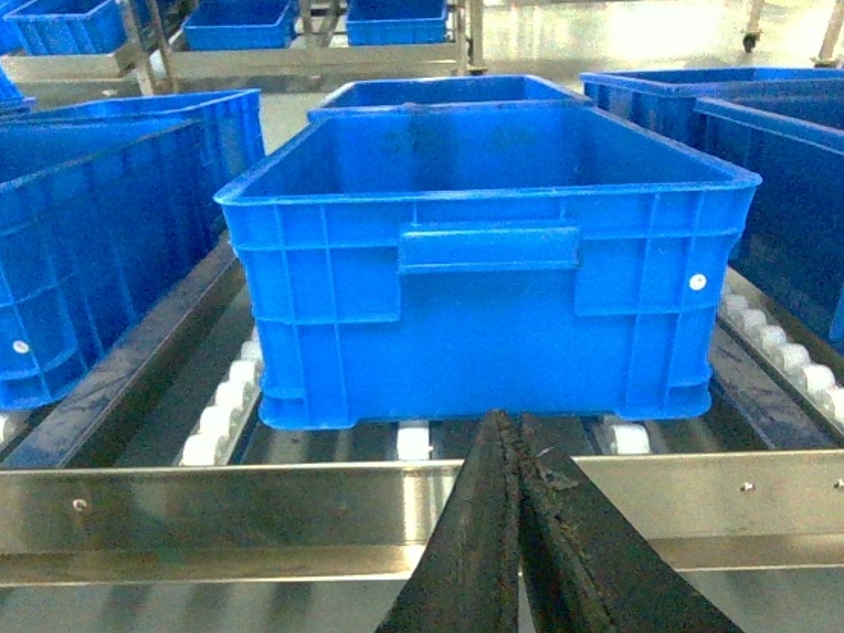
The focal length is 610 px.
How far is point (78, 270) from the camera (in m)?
0.502
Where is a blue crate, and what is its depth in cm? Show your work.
Location: (472, 260)
Edges: (247, 271), (727, 257)
Span in the image = √((727 − 247)² + (271 − 257)²) = 480 px
Real span ≈ 29.9 cm
Depth = focal length × real span ÷ span in the image = 610 × 29.9 ÷ 480 = 38.0 cm
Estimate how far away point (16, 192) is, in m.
0.425
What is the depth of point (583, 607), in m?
0.062
